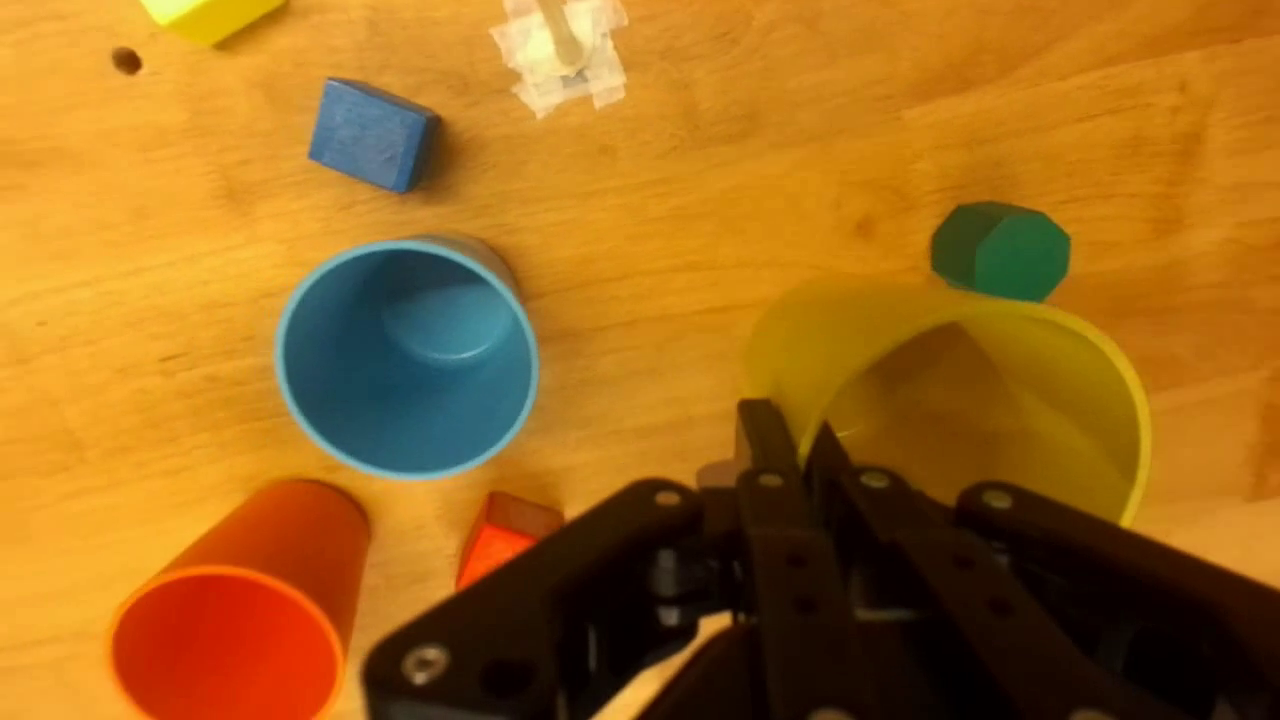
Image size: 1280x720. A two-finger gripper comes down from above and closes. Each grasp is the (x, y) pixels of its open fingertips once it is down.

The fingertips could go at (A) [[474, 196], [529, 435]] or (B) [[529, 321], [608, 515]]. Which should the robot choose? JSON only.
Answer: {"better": "A", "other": "finger_hits_object"}

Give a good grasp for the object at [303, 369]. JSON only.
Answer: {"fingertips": [[344, 242], [545, 349]]}

